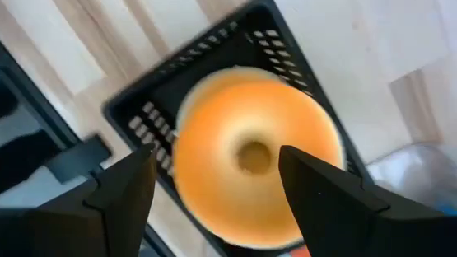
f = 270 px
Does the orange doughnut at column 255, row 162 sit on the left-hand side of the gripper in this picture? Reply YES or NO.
NO.
